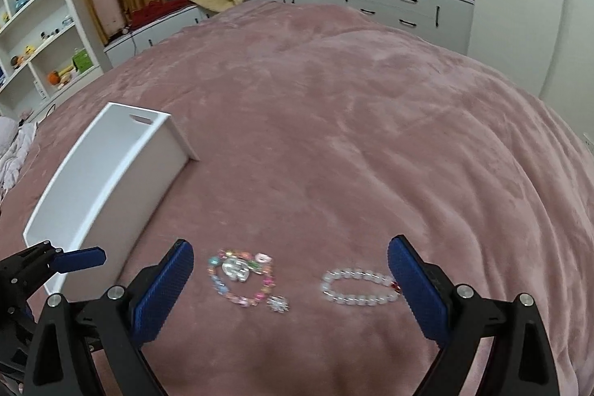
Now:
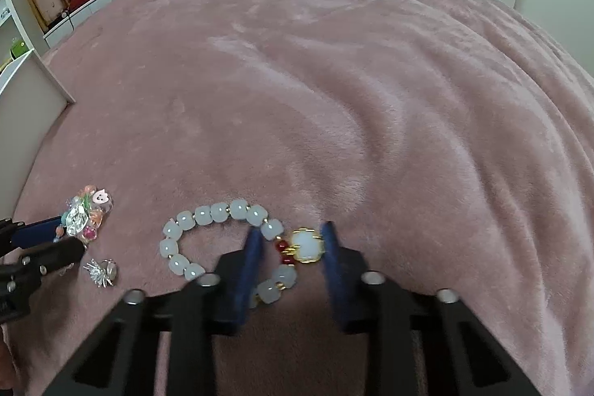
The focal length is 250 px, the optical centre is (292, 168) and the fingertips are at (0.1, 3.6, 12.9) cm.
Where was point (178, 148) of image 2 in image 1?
[325, 229]
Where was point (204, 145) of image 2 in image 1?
[344, 230]
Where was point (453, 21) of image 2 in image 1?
[491, 137]
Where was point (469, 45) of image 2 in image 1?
[496, 166]
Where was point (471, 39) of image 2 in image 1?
[499, 159]
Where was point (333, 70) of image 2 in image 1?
[416, 190]
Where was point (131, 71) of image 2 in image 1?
[263, 151]
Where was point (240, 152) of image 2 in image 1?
[368, 237]
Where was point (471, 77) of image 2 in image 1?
[490, 195]
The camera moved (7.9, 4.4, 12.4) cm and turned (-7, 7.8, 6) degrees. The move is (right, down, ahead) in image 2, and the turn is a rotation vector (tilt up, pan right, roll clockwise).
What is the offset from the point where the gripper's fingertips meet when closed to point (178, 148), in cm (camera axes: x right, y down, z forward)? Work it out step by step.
In image 1: (325, 229)
Lens distortion: too large to triangulate
Depth by eye ≈ 14.8 cm
Right of the camera ≈ -7.3 cm
Down from the camera ≈ -1.3 cm
Offset = (right, down, depth) - fingertips = (-7.3, -1.3, 14.8) - (0.1, 3.6, 12.9) = (-7.4, -4.9, 1.9) cm
Between the fingers? no
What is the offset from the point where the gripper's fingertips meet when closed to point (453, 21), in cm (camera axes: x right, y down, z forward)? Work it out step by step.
In image 1: (491, 137)
Lens distortion: too large to triangulate
Depth by eye ≈ 18.8 cm
Right of the camera ≈ 17.0 cm
Down from the camera ≈ -15.5 cm
Offset = (right, down, depth) - fingertips = (17.0, -15.5, 18.8) - (0.1, 3.6, 12.9) = (16.9, -19.1, 5.9) cm
Between the fingers? no
